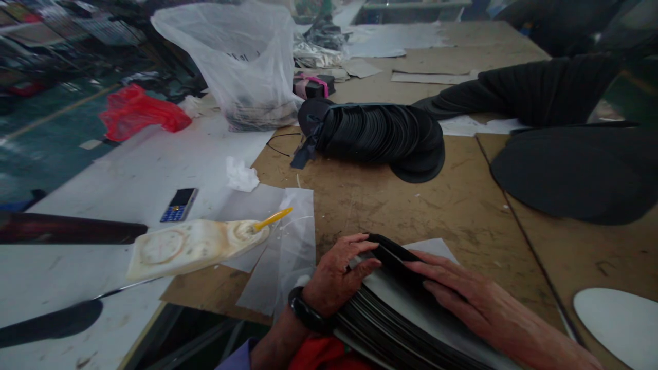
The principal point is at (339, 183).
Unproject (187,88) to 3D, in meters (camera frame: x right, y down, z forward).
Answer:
(-0.733, -0.608, 0.776)

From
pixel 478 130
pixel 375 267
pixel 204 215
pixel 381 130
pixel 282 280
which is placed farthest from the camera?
pixel 478 130

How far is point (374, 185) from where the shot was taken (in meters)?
0.455

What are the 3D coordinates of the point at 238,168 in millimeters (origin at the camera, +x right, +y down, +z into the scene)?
(-261, -48, 420)

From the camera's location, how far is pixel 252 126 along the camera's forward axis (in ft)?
1.926

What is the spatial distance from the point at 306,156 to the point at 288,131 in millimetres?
186

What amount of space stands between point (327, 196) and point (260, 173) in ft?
0.785

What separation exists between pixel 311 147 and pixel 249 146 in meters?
0.264

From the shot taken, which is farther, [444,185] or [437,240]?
[444,185]

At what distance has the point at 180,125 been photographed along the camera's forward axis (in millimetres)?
646

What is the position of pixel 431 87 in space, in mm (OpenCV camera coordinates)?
(408, -556, 707)

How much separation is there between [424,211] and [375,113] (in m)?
0.360

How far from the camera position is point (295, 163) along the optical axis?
1.671 ft

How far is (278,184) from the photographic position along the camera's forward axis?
0.471 metres

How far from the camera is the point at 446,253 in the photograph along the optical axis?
349 mm

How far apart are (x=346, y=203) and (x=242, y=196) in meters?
0.300

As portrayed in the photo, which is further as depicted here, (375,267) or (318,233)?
(318,233)

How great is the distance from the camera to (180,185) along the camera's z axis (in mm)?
495

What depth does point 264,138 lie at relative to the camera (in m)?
0.598

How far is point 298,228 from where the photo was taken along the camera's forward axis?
0.393m

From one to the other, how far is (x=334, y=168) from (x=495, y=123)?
611mm

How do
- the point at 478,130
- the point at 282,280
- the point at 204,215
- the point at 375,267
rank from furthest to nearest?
the point at 478,130
the point at 204,215
the point at 282,280
the point at 375,267

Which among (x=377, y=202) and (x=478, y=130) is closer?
(x=377, y=202)
